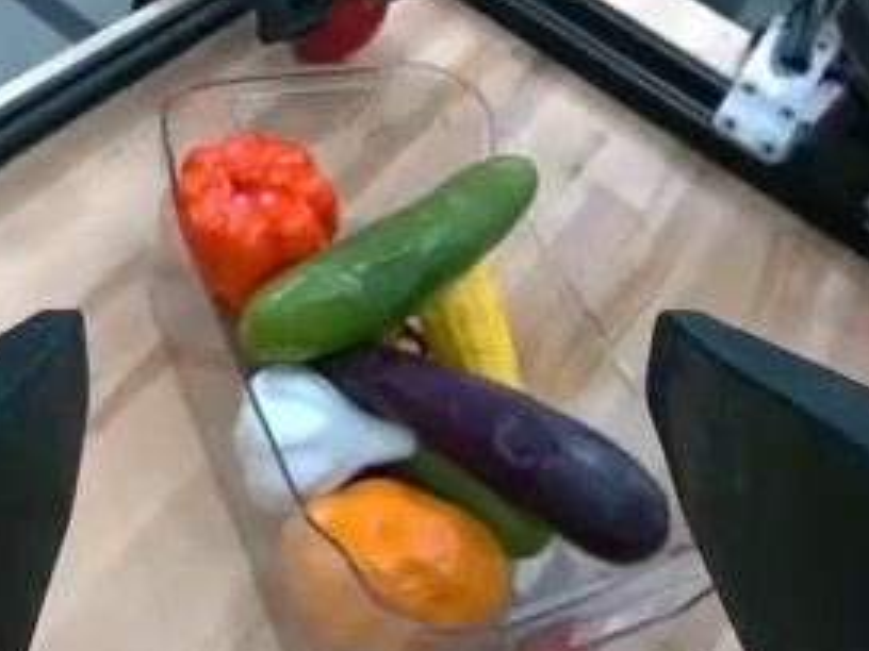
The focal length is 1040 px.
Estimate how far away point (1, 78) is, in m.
1.778
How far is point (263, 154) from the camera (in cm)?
46.7
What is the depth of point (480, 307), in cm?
48.2
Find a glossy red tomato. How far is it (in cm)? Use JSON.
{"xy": [356, 17], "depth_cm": 63.5}
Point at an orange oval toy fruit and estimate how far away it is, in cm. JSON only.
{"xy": [426, 556], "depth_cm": 38.5}
